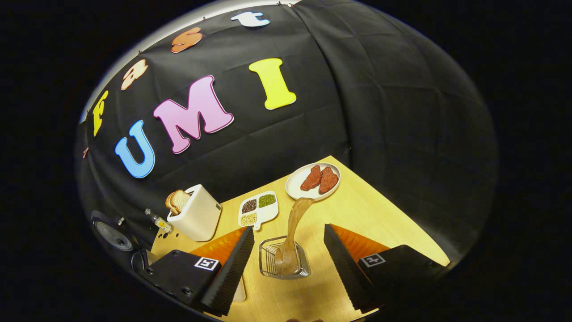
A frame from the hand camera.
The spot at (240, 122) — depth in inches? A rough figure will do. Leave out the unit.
24

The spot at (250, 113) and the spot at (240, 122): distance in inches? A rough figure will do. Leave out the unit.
3

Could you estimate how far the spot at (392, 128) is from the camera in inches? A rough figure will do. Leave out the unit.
23

